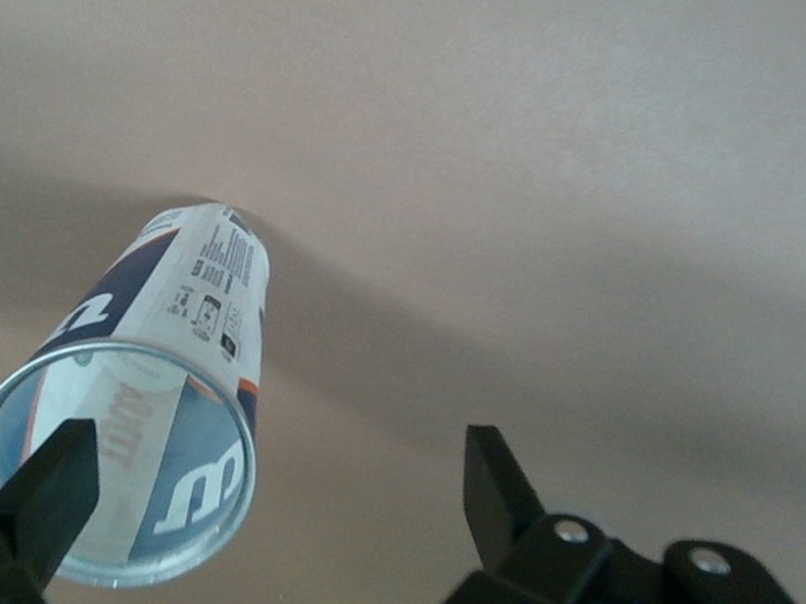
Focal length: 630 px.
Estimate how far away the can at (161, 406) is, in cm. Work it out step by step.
Real size ≈ 8.2 cm
Endpoints: (65, 318), (253, 489)
Apparent size = √((253 - 65)² + (489 - 318)²) = 254 px
Distance = focal length × real size / apparent size = 630 × 8.2 / 254 = 20.3 cm
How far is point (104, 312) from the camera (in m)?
0.208
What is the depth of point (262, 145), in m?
0.358
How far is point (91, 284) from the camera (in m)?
0.371
